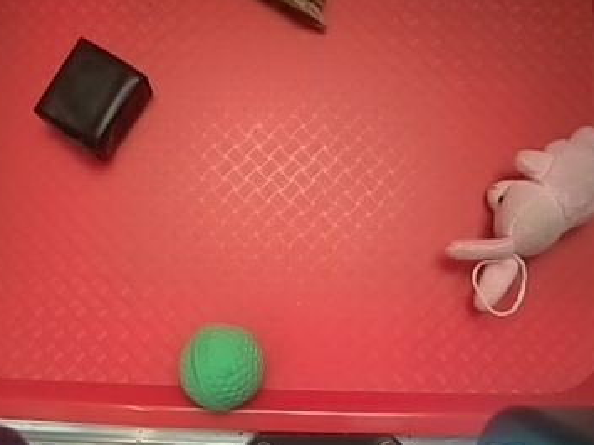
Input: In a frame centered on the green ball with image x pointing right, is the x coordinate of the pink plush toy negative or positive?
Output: positive
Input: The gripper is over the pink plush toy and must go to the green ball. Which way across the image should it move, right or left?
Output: left
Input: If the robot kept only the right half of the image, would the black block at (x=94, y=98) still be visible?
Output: no
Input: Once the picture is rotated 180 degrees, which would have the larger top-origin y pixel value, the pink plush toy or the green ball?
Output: the pink plush toy
